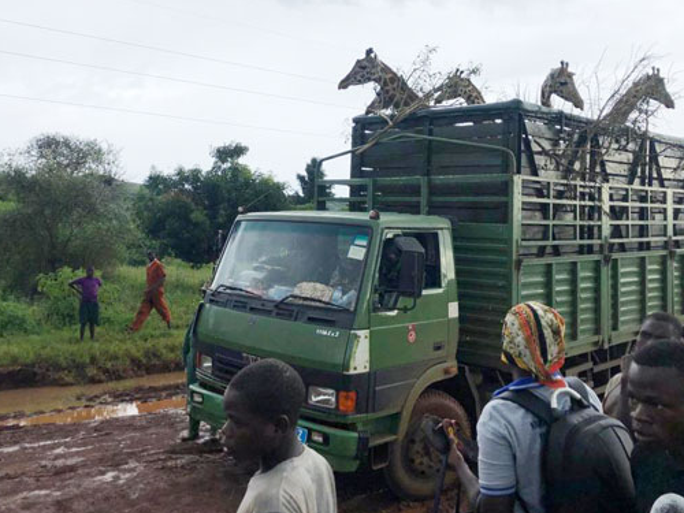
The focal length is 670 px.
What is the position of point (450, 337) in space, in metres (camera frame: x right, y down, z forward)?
(0.85, 0.63, 5.21)

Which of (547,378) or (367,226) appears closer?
(547,378)

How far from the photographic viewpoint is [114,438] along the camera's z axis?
651cm

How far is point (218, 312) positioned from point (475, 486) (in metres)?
3.14

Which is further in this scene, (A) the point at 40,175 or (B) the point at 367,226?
(A) the point at 40,175

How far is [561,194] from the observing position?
6262 millimetres

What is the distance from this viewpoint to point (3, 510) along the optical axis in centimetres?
463

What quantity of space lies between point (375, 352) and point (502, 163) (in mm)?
2179

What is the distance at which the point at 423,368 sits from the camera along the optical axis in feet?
16.2

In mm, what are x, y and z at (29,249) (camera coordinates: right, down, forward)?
(-6762, -148, 14214)

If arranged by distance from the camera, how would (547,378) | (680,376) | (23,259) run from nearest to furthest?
(680,376)
(547,378)
(23,259)

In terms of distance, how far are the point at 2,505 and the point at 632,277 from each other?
19.6 feet

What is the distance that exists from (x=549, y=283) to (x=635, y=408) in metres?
3.79

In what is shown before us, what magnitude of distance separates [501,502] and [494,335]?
10.4 feet

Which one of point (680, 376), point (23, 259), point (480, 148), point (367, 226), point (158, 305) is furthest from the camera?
point (23, 259)

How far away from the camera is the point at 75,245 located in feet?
47.7

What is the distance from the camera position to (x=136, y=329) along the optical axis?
11.3 m

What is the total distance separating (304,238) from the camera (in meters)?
5.10

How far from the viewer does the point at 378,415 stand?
4.58m

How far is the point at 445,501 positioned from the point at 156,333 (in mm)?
7146

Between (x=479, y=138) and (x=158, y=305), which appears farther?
(x=158, y=305)

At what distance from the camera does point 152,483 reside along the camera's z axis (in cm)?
523

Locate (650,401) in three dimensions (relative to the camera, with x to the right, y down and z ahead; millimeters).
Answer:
(869, 409, 1898)
